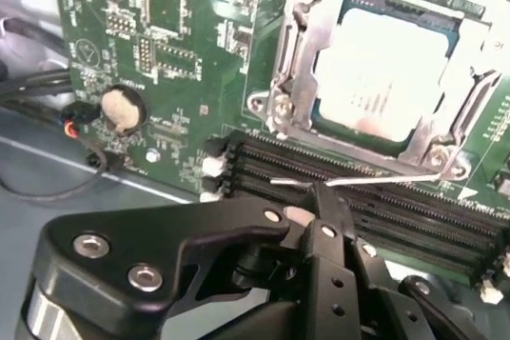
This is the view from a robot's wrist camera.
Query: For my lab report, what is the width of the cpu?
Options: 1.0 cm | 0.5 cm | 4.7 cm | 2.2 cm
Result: 4.7 cm
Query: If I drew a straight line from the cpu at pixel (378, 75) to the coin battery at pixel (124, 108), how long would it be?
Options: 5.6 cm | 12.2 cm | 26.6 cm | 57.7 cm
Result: 12.2 cm
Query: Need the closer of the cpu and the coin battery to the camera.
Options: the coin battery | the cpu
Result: the cpu
